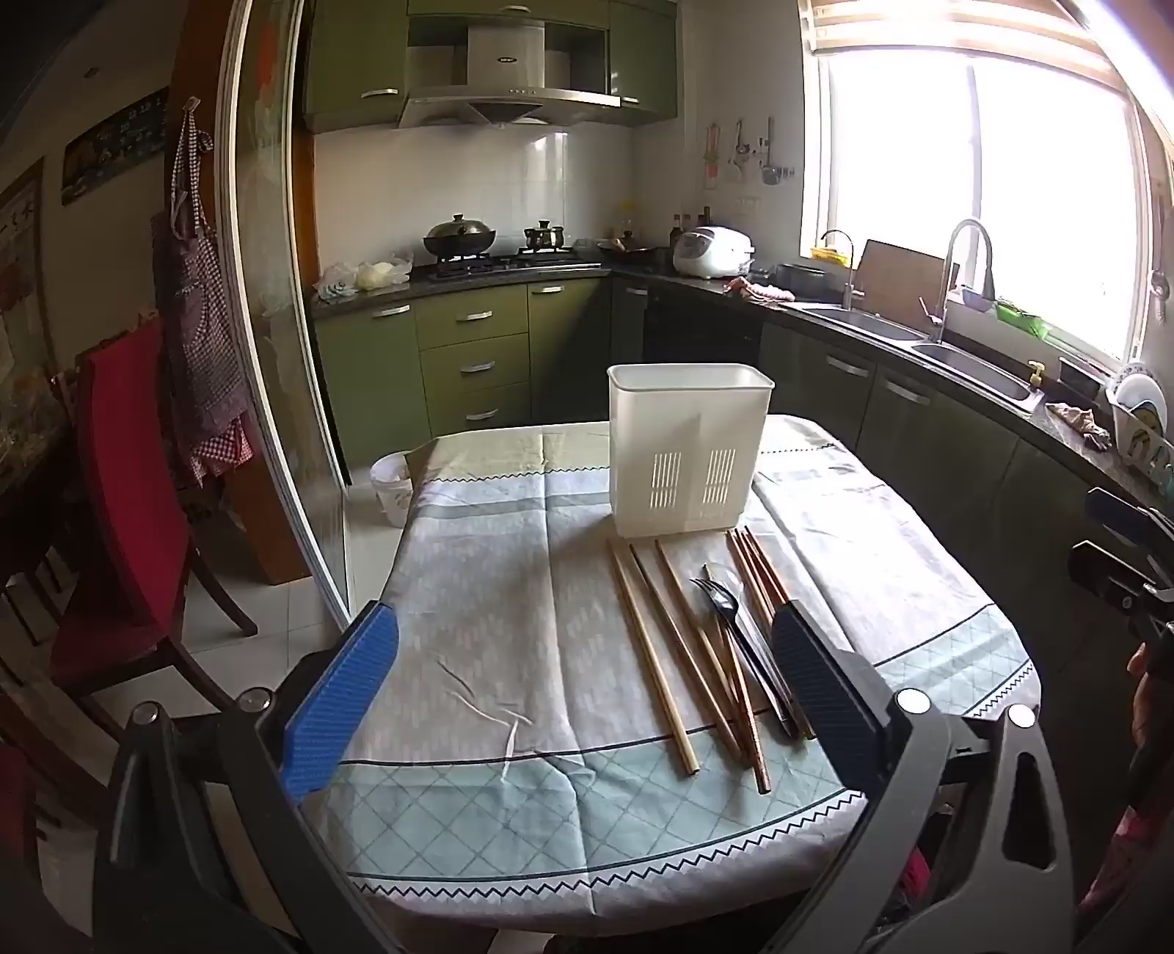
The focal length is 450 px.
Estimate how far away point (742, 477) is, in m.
0.419
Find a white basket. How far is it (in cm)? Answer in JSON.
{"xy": [687, 425], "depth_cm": 37.9}
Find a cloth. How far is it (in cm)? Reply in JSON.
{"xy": [507, 783], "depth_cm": 23.7}
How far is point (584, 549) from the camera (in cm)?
43.3
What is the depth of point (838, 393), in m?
1.037
